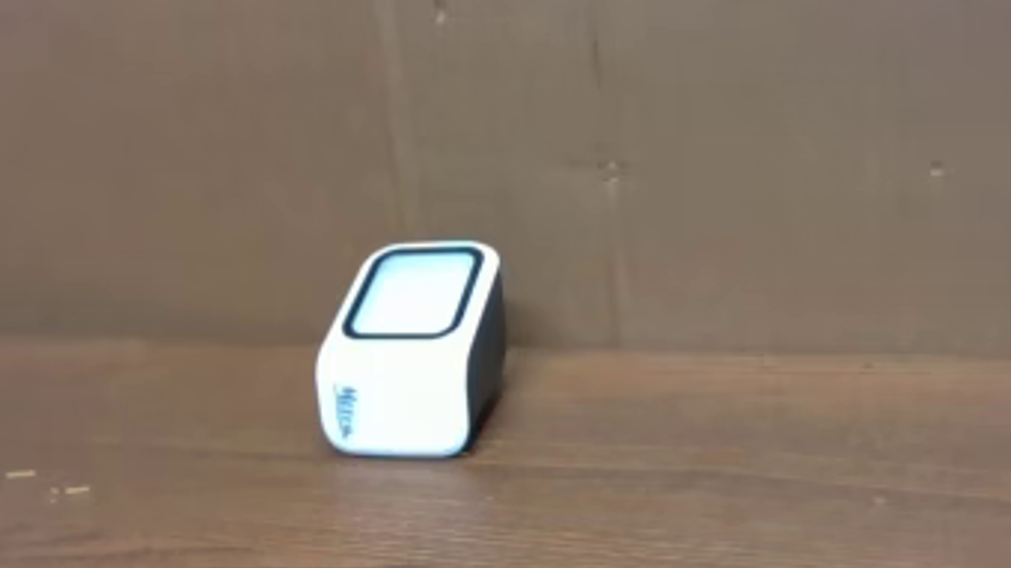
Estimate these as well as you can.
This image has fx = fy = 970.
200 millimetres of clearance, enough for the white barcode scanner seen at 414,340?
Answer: Yes
